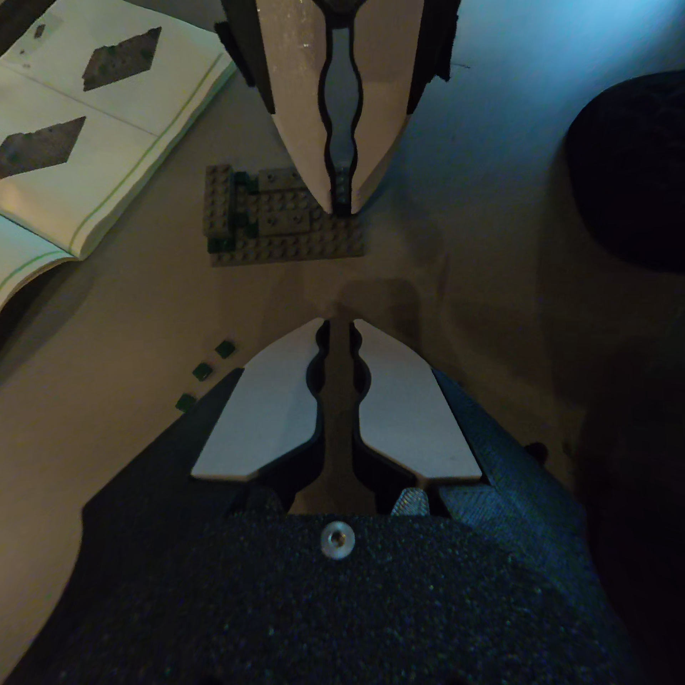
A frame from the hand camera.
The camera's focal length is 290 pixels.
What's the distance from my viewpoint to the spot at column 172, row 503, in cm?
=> I'd say 5.8 centimetres.
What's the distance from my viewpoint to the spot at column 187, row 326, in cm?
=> I'd say 17.5 centimetres.
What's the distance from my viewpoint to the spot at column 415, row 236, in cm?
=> I'd say 17.9 centimetres.
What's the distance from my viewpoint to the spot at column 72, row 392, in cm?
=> I'd say 16.9 centimetres.
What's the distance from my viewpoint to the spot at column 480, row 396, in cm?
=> I'd say 15.7 centimetres.
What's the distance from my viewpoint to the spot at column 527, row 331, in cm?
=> I'd say 16.3 centimetres.
